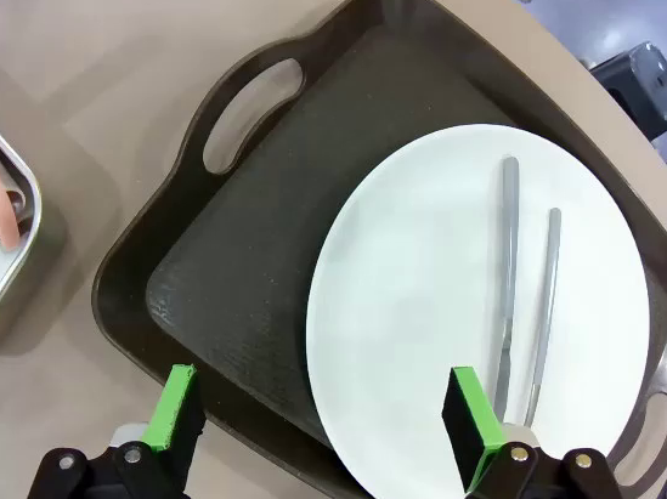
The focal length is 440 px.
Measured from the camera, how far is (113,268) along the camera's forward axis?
8.64 inches

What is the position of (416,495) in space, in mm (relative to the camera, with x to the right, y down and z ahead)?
(49, 147, 233)

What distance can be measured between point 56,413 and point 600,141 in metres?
0.44

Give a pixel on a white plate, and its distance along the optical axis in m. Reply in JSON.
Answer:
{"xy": [470, 319], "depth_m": 0.267}

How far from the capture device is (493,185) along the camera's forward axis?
0.28 m

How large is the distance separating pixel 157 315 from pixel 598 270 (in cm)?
30.0

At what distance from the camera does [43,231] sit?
216 millimetres

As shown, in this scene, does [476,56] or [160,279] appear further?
[476,56]

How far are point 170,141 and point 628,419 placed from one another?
40.3 cm

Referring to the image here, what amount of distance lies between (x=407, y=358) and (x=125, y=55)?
26.2 centimetres

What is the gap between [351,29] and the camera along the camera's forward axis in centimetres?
27.6

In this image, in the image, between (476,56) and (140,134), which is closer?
(140,134)

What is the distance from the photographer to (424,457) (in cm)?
24.4

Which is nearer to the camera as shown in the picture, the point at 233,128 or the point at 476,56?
the point at 233,128

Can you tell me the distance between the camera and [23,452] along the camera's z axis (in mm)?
203

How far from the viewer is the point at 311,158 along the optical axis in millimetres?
261

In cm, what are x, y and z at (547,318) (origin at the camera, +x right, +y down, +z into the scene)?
(14.8, 4.8, 27.9)

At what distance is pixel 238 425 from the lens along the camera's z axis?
220 millimetres
